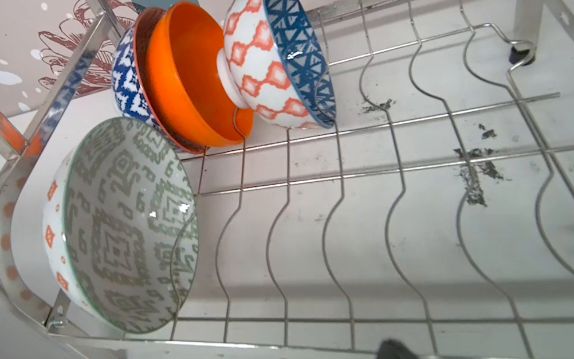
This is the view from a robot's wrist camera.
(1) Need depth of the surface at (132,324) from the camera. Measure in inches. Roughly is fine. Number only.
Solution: 8
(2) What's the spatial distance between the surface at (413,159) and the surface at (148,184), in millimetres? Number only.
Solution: 201
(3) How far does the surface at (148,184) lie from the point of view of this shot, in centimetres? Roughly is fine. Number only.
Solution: 27
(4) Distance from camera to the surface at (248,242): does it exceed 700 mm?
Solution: no
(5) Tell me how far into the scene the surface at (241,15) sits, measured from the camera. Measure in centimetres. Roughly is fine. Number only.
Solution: 23
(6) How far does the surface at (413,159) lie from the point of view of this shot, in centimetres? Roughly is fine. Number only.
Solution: 33
